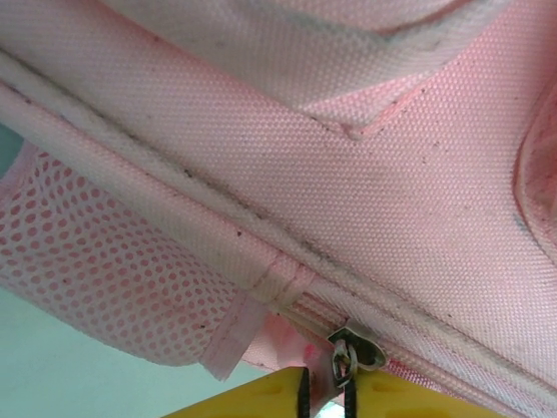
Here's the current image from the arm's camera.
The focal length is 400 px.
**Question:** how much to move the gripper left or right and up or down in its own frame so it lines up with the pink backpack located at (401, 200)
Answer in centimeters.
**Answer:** 1.5 cm right; 4.3 cm up

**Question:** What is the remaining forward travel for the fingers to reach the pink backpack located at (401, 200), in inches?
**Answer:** 0.4 in

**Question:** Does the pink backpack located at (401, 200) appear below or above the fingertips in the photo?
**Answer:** above

